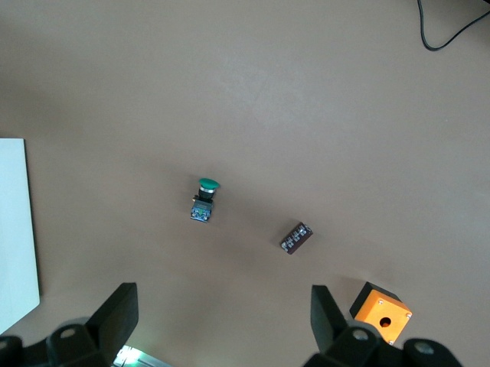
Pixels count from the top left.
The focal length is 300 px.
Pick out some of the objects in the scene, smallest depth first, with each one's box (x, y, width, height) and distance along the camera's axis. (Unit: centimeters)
- orange box: [350, 282, 63, 63], 54.6 cm
- metal device with green light: [191, 178, 29, 44], 56.0 cm
- black terminal block: [281, 222, 32, 33], 56.7 cm
- white panel: [0, 138, 40, 195], 57.5 cm

